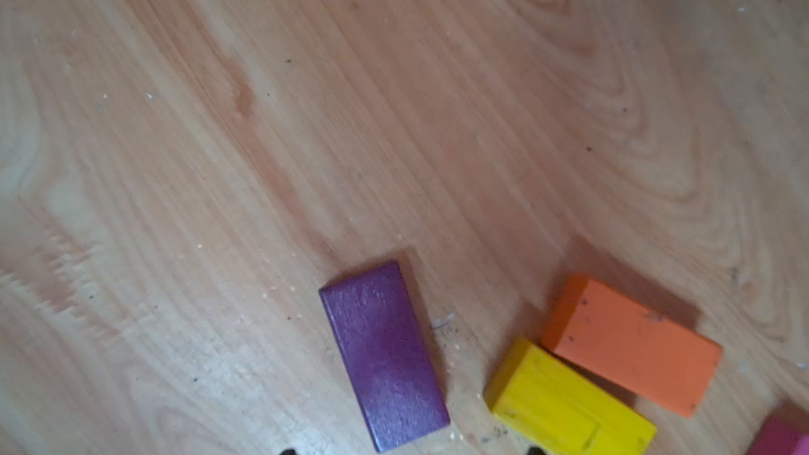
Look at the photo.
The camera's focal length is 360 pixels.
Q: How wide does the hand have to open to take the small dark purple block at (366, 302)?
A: 2.8 centimeters
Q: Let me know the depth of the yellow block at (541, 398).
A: 13.3 centimeters
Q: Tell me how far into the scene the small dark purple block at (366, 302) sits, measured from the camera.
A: 12.5 centimeters
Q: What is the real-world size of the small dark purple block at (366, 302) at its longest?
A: 5.9 centimeters
